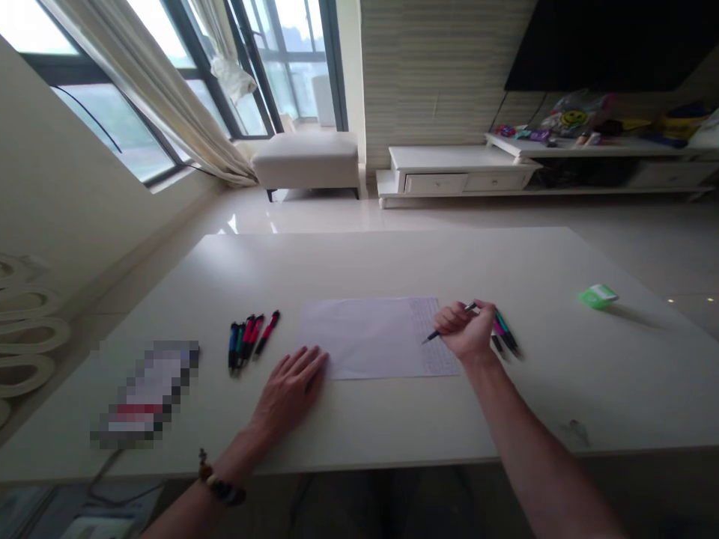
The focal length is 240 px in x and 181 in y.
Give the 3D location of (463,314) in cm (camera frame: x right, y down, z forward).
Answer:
(16.7, 9.5, 36.8)

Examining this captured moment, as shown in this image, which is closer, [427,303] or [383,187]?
[427,303]

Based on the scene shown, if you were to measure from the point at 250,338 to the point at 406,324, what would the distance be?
0.32m

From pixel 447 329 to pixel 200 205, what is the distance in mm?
1953

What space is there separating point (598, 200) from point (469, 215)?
83.2cm

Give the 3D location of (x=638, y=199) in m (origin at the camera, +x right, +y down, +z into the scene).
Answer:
(1.823, -0.607, 1.387)

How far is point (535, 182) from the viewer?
1.55 m

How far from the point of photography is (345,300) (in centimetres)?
55.7

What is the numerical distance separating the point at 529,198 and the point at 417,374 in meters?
1.83

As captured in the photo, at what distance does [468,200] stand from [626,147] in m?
1.06

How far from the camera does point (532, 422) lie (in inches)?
11.09

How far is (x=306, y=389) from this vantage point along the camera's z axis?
1.279 ft

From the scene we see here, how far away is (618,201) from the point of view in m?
1.43

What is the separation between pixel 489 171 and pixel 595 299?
1.31m

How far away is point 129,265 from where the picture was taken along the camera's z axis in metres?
1.35

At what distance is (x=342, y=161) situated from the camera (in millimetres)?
1456

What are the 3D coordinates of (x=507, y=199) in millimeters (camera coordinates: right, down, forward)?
(1052, -659, 1589)

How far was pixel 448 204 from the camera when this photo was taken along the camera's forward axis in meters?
1.66

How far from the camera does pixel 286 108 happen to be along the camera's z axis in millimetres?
3497
